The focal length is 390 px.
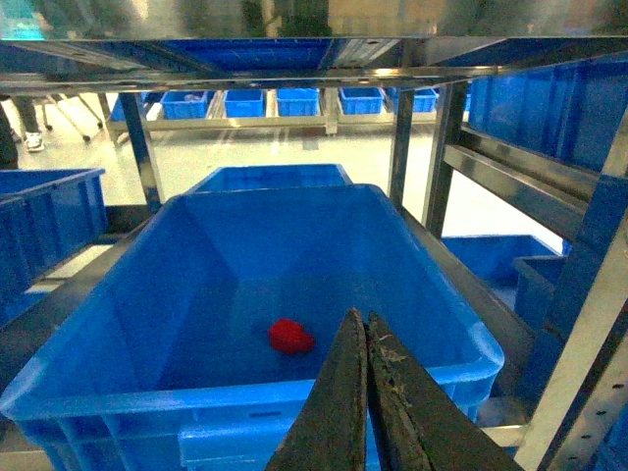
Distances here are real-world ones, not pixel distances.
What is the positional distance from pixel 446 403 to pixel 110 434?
0.245 meters

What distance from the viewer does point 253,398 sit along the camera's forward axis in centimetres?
23.3

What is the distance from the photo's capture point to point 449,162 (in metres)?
0.963

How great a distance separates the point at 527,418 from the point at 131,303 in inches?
17.38

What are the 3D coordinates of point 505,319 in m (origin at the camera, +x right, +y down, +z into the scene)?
(0.253, 0.101, 0.534)

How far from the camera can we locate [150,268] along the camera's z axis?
46.7 centimetres

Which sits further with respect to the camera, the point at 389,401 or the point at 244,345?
the point at 244,345

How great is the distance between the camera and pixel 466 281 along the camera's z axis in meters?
0.614

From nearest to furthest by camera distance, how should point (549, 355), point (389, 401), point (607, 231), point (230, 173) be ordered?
point (389, 401) → point (607, 231) → point (549, 355) → point (230, 173)

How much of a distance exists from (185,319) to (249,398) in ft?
1.258

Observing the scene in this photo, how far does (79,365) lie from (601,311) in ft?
1.437

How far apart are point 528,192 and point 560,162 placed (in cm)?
6.5

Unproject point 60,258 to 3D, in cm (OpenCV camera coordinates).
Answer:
(-58.7, 3.0, 89.1)

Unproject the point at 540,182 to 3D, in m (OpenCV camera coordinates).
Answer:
(0.373, -0.107, 0.663)

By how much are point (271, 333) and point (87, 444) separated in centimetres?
27.9

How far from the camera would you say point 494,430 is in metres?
0.428

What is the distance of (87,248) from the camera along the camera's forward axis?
3.385 feet

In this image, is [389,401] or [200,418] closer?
[389,401]

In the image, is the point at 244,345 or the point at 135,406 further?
the point at 244,345

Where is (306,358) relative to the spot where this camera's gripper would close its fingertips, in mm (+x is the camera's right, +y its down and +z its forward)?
(-26, 124, 408)

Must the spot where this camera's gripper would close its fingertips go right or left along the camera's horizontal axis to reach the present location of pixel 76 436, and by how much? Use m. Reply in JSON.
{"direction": "left", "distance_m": 0.159}

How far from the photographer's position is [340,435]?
0.062 meters

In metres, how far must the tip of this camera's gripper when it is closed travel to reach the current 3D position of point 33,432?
0.249

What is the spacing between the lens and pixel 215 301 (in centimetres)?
62.8

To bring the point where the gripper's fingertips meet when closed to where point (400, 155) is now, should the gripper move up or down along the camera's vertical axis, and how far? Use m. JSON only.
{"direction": "up", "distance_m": 0.259}

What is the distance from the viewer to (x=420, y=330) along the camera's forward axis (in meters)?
0.400

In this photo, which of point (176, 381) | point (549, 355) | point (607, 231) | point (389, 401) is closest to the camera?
point (389, 401)
